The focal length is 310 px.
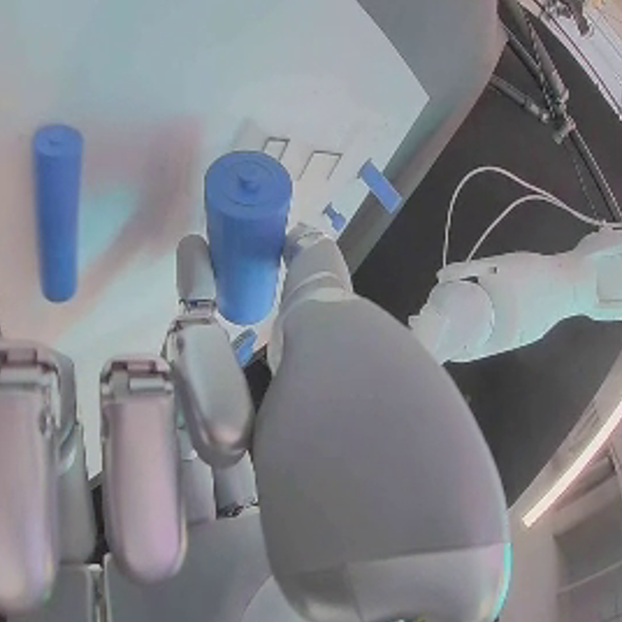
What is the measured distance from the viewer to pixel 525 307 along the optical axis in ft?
1.288

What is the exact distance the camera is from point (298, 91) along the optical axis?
14.5 cm

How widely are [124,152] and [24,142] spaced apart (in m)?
0.036

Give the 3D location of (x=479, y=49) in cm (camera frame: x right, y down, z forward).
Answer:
(24.3, -28.9, 35.4)

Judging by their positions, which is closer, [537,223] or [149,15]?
[149,15]

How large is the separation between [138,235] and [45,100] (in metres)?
0.068

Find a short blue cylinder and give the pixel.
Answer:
(247, 228)

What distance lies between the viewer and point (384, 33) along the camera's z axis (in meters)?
0.166

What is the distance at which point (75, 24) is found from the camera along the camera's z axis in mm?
51

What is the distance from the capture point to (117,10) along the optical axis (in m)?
0.058

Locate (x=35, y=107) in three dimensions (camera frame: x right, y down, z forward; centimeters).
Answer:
(-7.0, -4.5, 5.5)

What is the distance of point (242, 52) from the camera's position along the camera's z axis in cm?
10.2

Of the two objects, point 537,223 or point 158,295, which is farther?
point 537,223

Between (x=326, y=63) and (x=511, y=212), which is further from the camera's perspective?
(x=511, y=212)

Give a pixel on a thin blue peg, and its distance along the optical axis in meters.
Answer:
[59, 212], 0.067 meters

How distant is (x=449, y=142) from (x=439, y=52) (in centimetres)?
44.7

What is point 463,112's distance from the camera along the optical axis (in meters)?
0.540

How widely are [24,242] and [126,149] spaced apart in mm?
44

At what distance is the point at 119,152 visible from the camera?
0.088 meters
